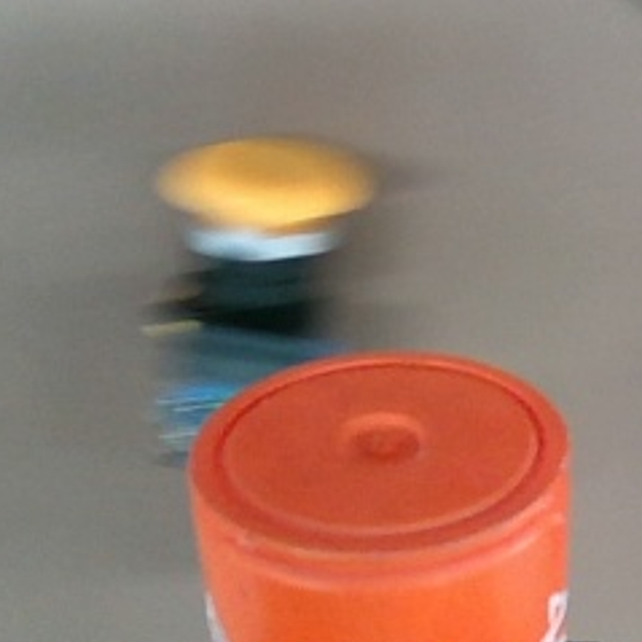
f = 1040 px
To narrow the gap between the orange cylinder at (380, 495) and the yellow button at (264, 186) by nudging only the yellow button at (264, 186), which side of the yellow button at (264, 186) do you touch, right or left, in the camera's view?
Left

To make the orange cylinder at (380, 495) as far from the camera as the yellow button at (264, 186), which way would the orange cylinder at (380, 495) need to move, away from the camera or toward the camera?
Away from the camera

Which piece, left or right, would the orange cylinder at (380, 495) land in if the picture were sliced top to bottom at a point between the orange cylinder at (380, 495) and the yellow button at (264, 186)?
Right

